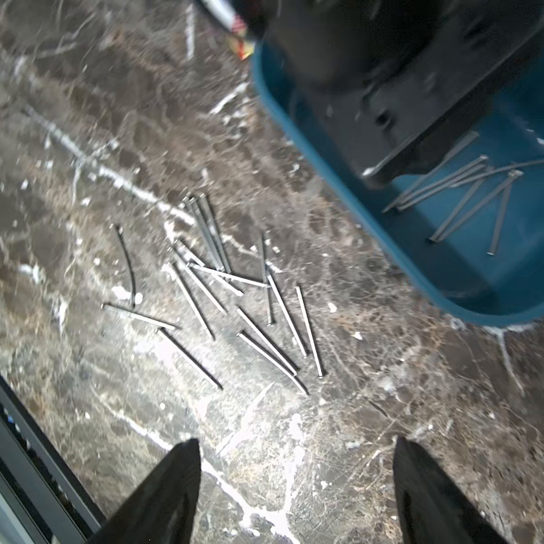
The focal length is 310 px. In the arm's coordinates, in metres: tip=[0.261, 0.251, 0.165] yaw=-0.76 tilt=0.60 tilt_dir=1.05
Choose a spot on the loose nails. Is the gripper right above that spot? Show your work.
Loose nails: pixel (232, 288)
Going straight down, the gripper lands at: (324, 371)
Error right in the image ≈ -0.076 m
Error up in the image ≈ 0.061 m
Image right, in the arm's axes = (cos(yaw), sin(yaw)) = (cos(-0.76), sin(-0.76)) = (0.725, -0.689)
Image up, in the arm's axes = (-sin(yaw), cos(yaw)) = (0.689, 0.725)
Move = error right · image right + error up · image up = -0.076 · (0.725, -0.689) + 0.061 · (0.689, 0.725) = (-0.013, 0.097) m
Goal = tip + move = (0.261, 0.251) + (-0.013, 0.097) = (0.248, 0.348) m
Length of the move = √((-0.013)² + 0.097²) = 0.098 m
Lined up (within 0.02 m)? 0.098 ≥ 0.02, so no
